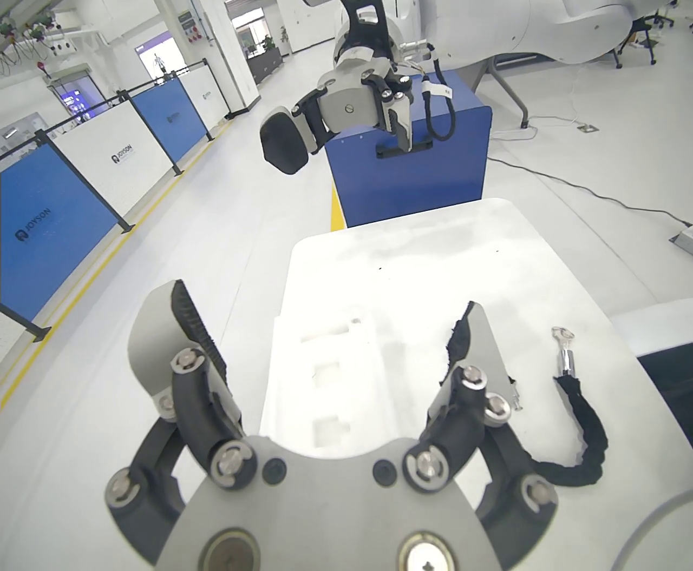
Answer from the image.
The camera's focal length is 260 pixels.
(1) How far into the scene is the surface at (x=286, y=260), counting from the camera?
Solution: Approx. 5.7 ft
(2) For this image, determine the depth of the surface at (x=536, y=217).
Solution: Approx. 4.6 ft
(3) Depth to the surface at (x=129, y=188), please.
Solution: Approx. 10.1 ft
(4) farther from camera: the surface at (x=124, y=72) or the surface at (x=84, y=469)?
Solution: The surface at (x=124, y=72)
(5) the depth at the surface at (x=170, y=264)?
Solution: Approx. 7.0 ft
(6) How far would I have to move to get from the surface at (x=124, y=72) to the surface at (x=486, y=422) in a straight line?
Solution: Approx. 25.4 ft
